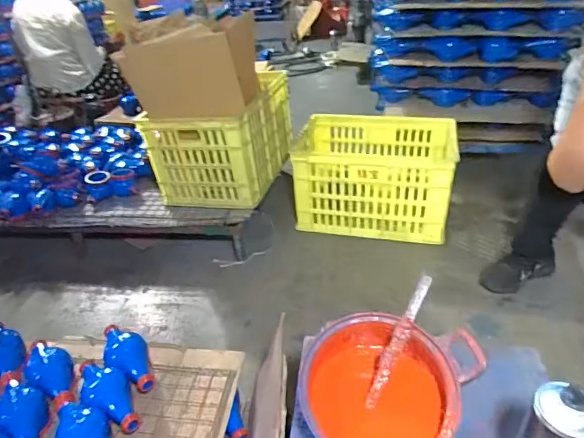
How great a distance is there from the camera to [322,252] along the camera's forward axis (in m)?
1.401

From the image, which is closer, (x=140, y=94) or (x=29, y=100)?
(x=140, y=94)

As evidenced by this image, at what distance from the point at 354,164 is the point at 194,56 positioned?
1.893 ft

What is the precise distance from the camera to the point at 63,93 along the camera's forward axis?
2.331 m

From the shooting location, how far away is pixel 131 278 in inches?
56.91

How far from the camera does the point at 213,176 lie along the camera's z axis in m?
1.366

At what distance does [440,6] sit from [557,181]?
36.87 inches

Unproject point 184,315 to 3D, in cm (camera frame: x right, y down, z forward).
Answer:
(-31.3, 28.2, 124.2)

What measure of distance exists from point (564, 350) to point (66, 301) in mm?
1404

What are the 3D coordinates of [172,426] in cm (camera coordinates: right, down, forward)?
(-22.9, 39.9, 81.7)

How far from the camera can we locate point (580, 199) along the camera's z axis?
3.499 ft

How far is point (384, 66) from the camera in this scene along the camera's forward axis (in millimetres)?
1747

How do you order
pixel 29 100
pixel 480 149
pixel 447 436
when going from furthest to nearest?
pixel 29 100 → pixel 480 149 → pixel 447 436

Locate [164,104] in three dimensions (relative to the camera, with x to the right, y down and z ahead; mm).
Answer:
(-388, -350, 1292)

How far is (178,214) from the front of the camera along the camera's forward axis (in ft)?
4.777

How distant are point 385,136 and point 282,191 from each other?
44.1cm

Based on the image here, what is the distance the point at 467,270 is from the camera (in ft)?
4.165

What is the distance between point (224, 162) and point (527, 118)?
1195mm

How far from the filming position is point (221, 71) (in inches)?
48.33

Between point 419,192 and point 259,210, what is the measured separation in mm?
582

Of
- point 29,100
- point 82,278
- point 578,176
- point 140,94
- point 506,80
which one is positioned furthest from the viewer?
point 29,100

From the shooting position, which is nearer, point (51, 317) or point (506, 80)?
point (51, 317)

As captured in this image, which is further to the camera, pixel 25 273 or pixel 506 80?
pixel 506 80
